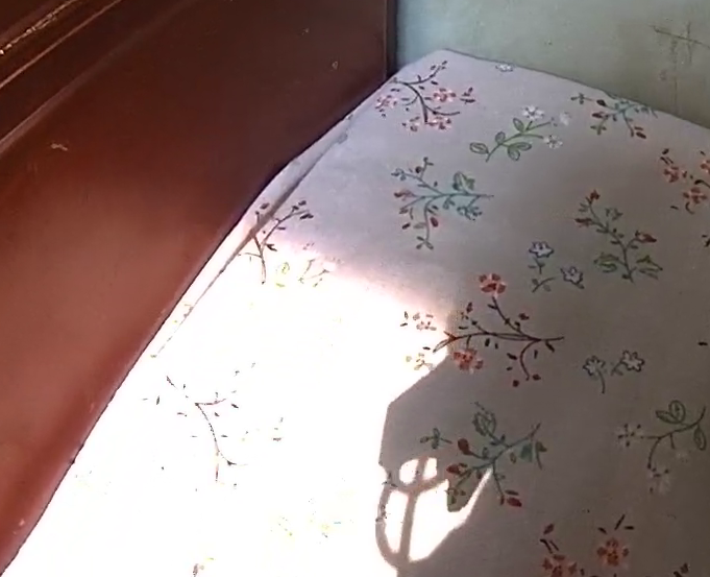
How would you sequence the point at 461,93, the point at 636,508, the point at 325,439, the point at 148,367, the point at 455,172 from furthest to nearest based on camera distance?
1. the point at 461,93
2. the point at 455,172
3. the point at 148,367
4. the point at 325,439
5. the point at 636,508

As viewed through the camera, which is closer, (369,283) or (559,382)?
(559,382)

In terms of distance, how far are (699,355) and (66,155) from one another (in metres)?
0.24

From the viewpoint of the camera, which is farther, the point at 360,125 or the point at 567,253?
the point at 360,125

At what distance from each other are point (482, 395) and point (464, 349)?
0.02m

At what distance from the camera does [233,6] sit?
0.28 m

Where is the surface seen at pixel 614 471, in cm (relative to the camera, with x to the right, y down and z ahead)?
(9.0, 6.3, 25.7)

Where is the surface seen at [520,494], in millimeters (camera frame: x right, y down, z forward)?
(56, 70, 255)

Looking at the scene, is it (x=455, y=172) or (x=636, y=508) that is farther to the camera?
(x=455, y=172)

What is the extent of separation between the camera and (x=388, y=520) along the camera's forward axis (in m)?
0.25

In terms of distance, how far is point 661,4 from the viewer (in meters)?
0.34

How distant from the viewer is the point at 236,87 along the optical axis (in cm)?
31.0

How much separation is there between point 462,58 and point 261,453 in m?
0.24

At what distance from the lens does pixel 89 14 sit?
0.20 metres

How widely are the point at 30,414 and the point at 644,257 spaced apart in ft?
0.83

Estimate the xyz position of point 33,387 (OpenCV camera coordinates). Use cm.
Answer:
(-11.5, 3.0, 25.9)

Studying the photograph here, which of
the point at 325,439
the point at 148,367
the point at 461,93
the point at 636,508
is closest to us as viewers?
the point at 636,508

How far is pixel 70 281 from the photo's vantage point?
0.26 m

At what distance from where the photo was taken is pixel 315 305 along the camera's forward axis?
0.31 metres

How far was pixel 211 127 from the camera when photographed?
12.05 inches

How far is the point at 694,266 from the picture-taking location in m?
0.31

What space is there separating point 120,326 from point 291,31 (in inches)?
5.59

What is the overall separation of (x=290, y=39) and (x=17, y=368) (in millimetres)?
177
